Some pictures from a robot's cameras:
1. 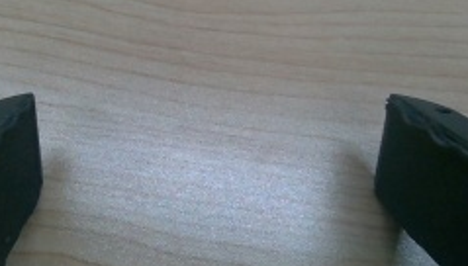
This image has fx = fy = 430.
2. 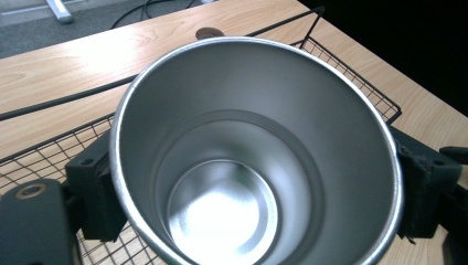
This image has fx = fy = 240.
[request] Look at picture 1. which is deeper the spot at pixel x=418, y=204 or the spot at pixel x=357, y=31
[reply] the spot at pixel x=357, y=31
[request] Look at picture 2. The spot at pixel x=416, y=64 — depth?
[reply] 0.618 m
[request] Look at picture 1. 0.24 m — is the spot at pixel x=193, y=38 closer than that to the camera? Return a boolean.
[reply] true
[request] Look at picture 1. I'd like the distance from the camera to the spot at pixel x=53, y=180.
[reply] 0.102 m
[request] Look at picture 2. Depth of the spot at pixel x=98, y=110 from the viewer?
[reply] 0.289 m
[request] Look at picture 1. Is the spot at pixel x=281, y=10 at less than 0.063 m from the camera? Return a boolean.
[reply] false
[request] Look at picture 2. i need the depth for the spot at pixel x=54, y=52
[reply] 0.330 m
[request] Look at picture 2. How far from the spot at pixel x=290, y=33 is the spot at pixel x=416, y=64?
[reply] 0.406 m
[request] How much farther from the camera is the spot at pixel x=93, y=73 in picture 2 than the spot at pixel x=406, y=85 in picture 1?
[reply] 0.195 m
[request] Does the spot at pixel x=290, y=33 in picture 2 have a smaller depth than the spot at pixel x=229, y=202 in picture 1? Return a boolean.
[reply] false
